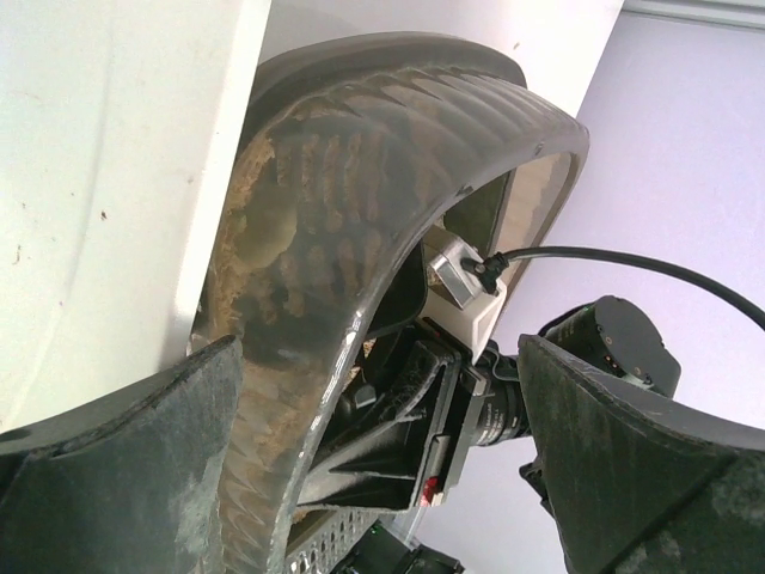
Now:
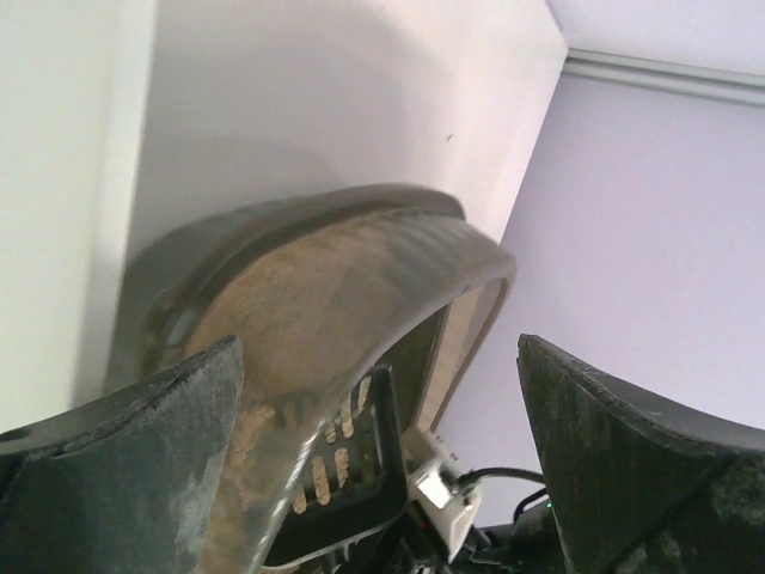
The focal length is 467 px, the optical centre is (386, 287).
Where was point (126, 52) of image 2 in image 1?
out of view
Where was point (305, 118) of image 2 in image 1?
out of view
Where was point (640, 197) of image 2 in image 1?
[696, 144]
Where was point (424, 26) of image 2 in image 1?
out of view
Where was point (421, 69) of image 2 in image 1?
out of view
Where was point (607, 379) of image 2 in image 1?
on the gripper
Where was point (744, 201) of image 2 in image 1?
out of view
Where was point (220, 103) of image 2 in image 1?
out of view
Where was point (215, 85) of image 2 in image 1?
out of view
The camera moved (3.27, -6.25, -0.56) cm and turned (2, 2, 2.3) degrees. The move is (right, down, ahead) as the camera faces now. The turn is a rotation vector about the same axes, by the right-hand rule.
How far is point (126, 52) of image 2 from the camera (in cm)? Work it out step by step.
In image 1: out of view, so can't triangulate
Depth by eye ≈ 15.8 cm
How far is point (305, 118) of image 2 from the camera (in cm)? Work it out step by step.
In image 1: out of view, so can't triangulate
Depth by eye ≈ 24.9 cm
